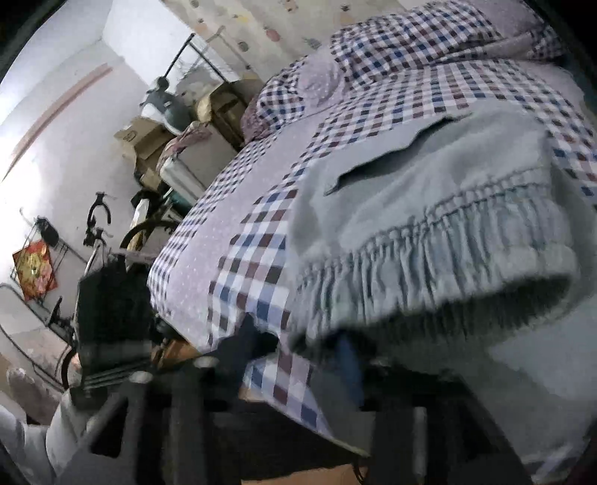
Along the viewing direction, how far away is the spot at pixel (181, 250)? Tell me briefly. The depth is 60.2cm.
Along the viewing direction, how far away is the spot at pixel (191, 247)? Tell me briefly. The depth is 55.7cm.
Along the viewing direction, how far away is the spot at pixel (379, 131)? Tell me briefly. The depth is 37.9cm.
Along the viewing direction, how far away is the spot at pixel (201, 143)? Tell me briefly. The depth is 119.6cm.
